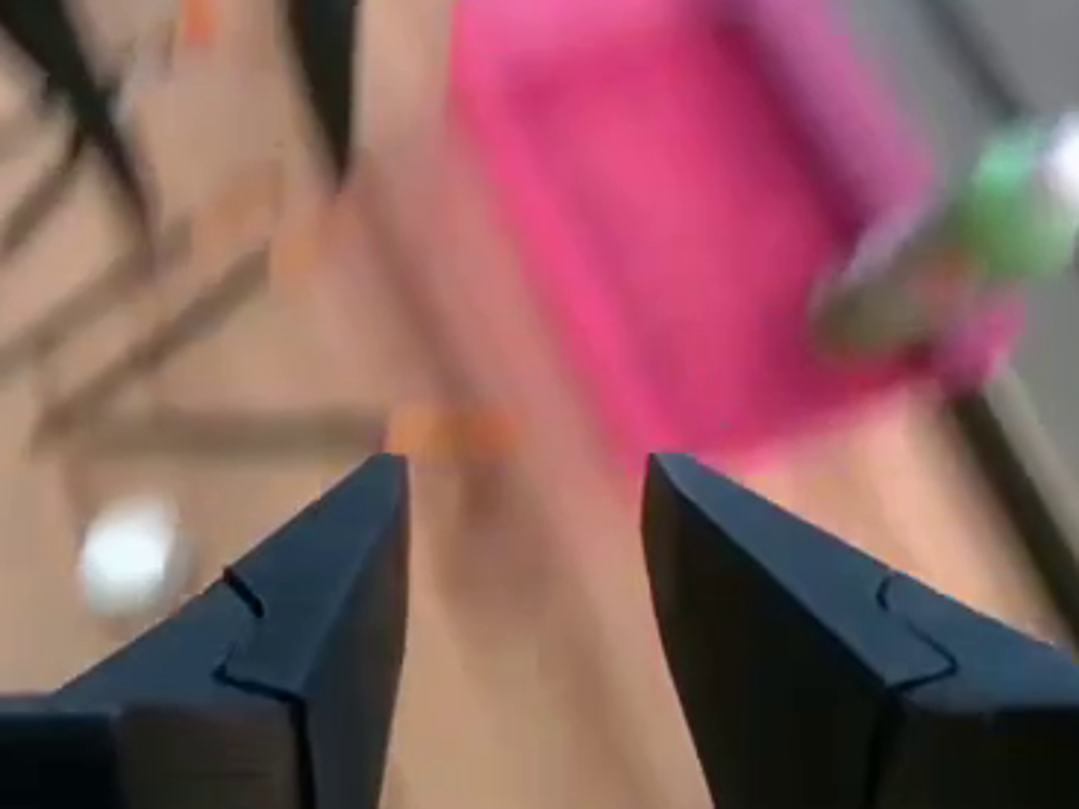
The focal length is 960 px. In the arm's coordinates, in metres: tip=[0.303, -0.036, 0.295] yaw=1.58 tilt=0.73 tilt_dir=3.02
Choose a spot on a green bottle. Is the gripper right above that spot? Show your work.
Green bottle: at (995, 239)
Spot straight below the gripper: (394, 646)
Offset right in the image ~ 0.216 m
Offset up in the image ~ 0.142 m
Image right, in the arm's axes = (cos(yaw), sin(yaw)) = (cos(1.58), sin(1.58)) = (-0.009, 1.000)
Image up, in the arm's axes = (-sin(yaw), cos(yaw)) = (-1.000, -0.009)
Move = offset right * image right + offset up * image up = 0.216 * (-0.009, 1.000) + 0.142 * (-1.000, -0.009) = (-0.144, 0.215) m
Goal = tip + move = (0.303, -0.036) + (-0.144, 0.215) = (0.159, 0.179) m
Distance to move = sqrt((-0.144)**2 + 0.215**2) = 0.259 m
Lined up (within 0.02 m)? 0.259 >= 0.02, so no
